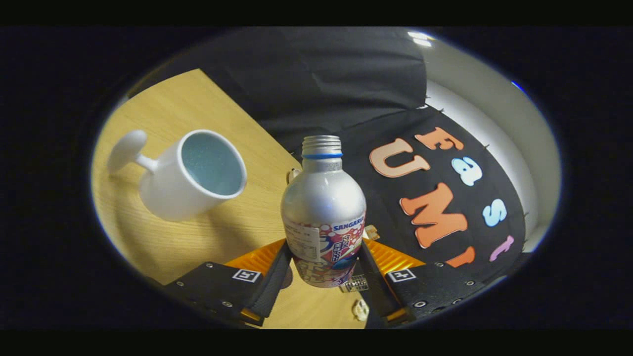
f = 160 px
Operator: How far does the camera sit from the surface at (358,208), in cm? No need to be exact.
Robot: I'd say 11 centimetres.
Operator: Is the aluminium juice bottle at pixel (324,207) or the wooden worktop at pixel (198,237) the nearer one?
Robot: The aluminium juice bottle is closest.
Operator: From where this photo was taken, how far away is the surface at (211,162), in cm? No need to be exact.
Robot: The camera is 13 centimetres from the surface at (211,162).
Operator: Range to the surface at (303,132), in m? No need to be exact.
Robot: About 0.89 metres from the camera.
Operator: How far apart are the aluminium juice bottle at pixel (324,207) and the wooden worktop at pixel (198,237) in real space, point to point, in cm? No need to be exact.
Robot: Approximately 14 centimetres.
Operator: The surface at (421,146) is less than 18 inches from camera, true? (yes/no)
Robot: no
